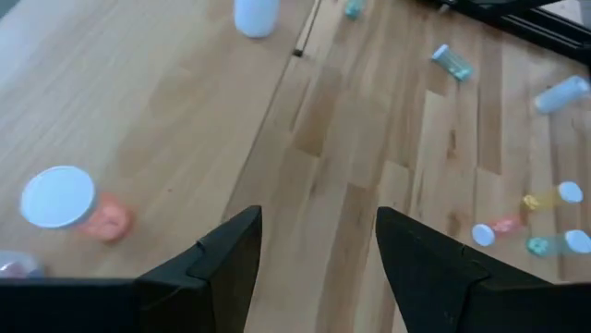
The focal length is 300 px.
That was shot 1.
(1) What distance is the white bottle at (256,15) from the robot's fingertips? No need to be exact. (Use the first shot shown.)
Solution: ~0.19 metres
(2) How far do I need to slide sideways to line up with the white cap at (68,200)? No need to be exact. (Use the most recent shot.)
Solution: 0.10 metres left
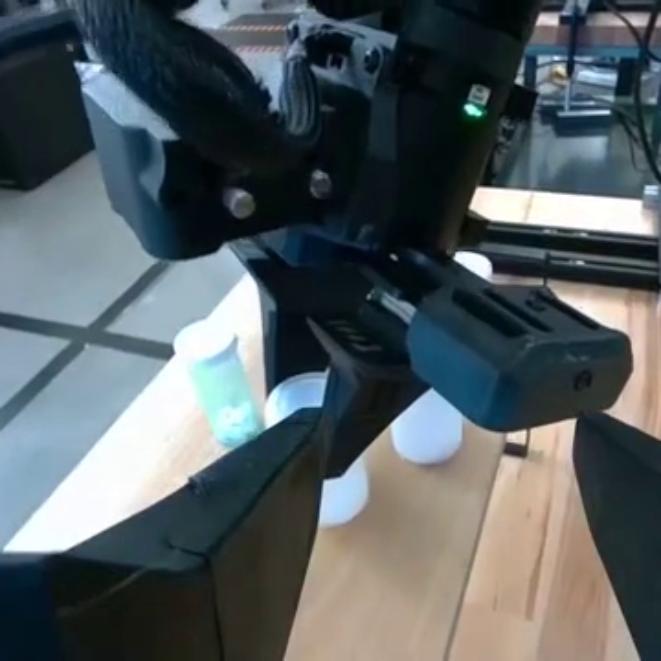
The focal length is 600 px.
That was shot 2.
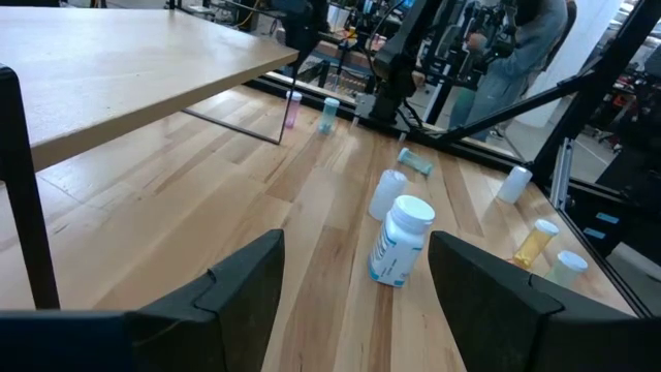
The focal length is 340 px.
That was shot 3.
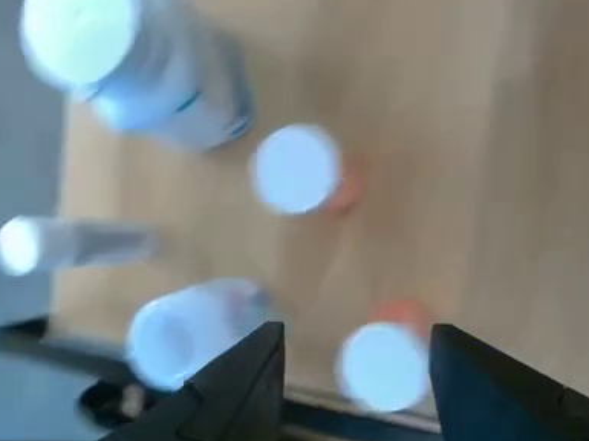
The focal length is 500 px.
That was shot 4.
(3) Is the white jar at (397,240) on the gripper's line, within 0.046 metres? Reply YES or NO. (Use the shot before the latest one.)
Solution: NO
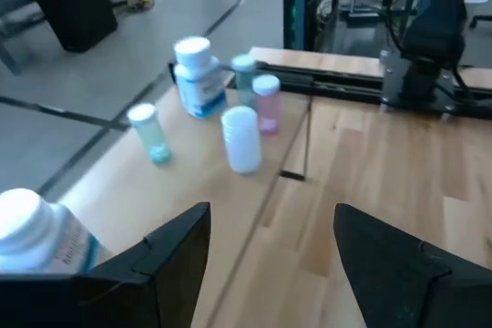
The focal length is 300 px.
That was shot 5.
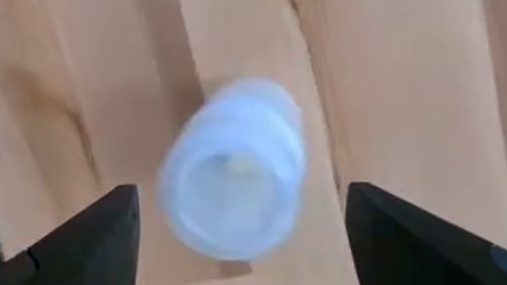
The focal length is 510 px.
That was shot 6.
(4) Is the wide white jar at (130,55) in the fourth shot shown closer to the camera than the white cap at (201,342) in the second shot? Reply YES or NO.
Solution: YES
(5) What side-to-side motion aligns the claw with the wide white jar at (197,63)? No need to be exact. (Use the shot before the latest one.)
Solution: 0.07 metres left
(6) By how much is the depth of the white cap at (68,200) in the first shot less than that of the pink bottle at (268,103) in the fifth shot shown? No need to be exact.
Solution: 0.18 metres
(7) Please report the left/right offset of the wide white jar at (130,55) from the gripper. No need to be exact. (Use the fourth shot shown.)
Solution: 0.06 metres left
